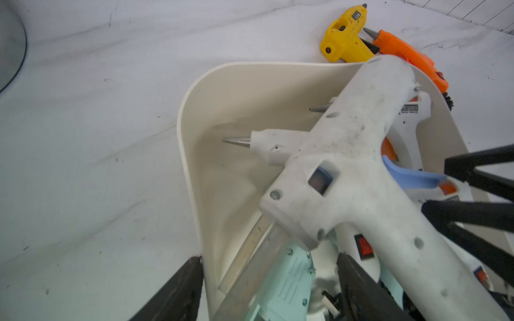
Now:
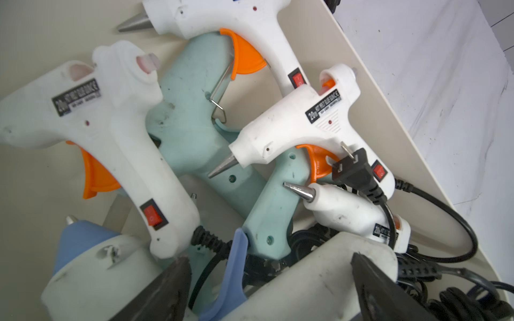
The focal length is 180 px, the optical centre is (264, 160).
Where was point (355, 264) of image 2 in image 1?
on the gripper
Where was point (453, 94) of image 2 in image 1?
out of view
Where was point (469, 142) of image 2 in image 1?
out of view
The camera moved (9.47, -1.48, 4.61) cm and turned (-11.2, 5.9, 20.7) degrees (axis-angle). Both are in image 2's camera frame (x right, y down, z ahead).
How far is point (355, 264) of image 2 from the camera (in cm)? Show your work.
Match in image 1: it moves with the camera, so can't triangulate
Depth ≈ 9.0 cm
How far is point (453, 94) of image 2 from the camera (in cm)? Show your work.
Match in image 1: out of view, so can't triangulate
Depth ≈ 29.1 cm
